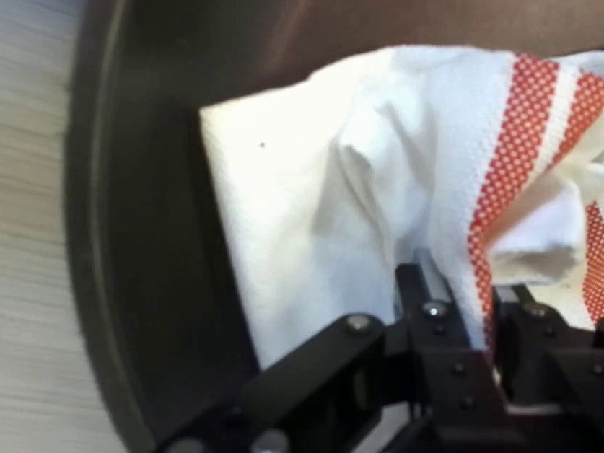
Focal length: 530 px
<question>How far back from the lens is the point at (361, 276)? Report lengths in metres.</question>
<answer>0.167 metres</answer>
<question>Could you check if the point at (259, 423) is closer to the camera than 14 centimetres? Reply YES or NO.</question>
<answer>YES</answer>
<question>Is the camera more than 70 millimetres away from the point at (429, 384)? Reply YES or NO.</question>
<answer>YES</answer>
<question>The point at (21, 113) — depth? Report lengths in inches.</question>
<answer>6.0 inches</answer>
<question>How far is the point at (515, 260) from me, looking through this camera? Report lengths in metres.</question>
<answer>0.140 metres</answer>
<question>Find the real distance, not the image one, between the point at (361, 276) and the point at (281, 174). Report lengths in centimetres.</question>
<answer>4.1 centimetres</answer>
